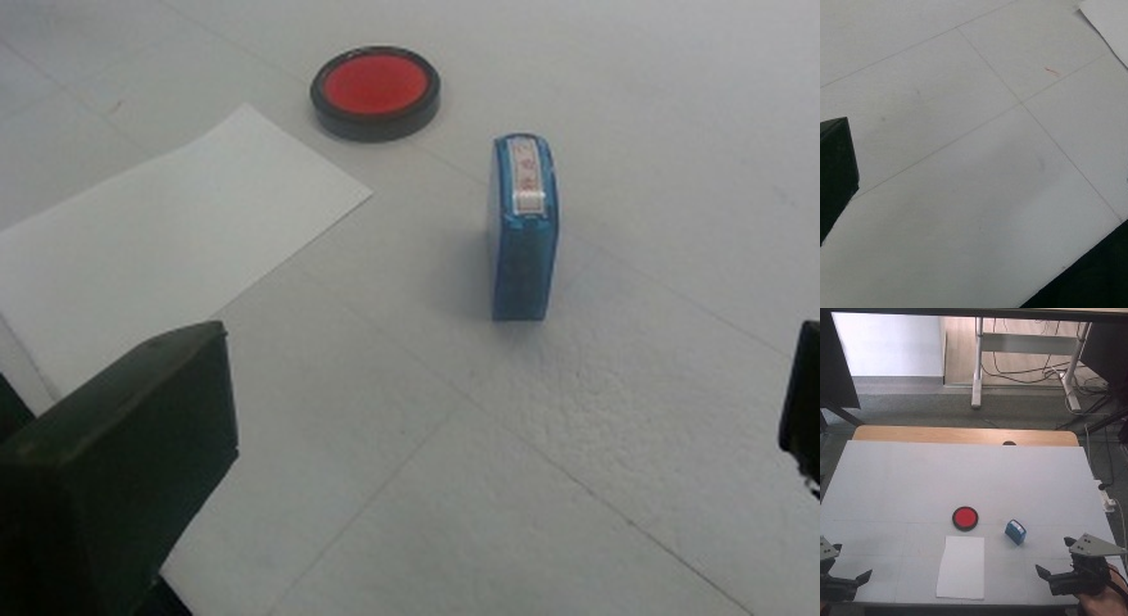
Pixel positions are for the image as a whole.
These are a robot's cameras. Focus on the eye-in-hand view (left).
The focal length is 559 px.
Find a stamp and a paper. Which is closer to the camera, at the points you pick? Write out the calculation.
Stamp: at (524, 224), depth ≈ 18.2 cm
Paper: at (169, 242), depth ≈ 25.0 cm
Depths: 18.2 < 25.0
Closer to the camera: stamp
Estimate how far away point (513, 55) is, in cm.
33.2
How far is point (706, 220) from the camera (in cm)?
25.3
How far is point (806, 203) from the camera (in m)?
0.257
